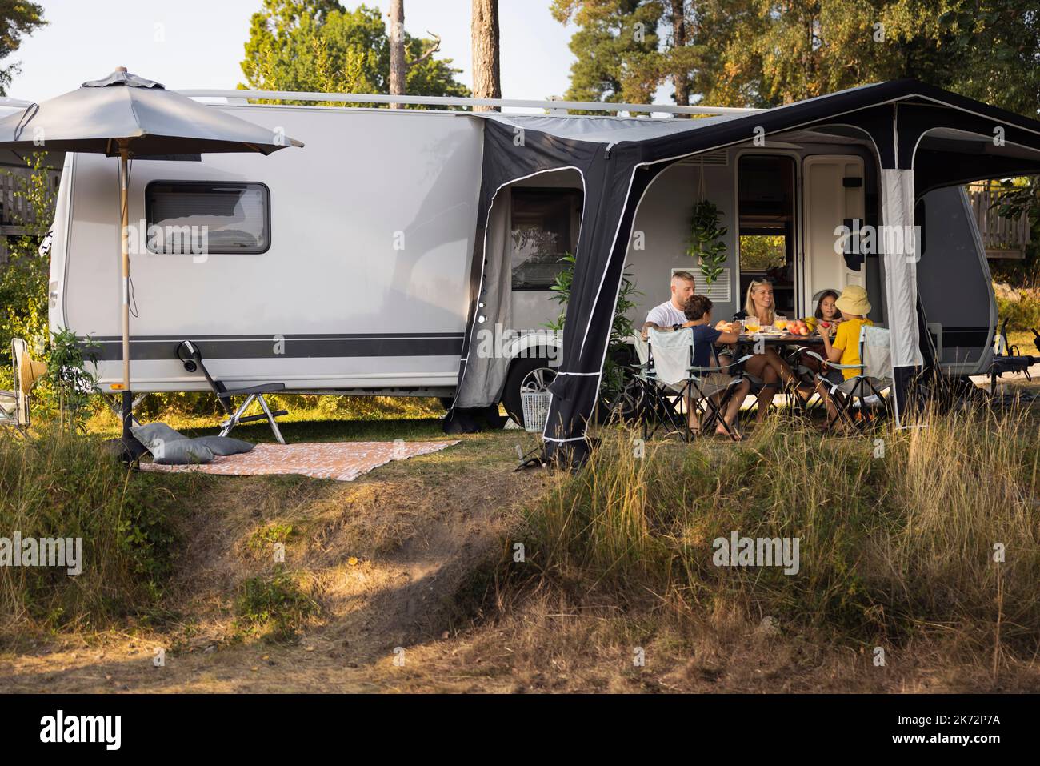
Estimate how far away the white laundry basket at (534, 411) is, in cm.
876.6
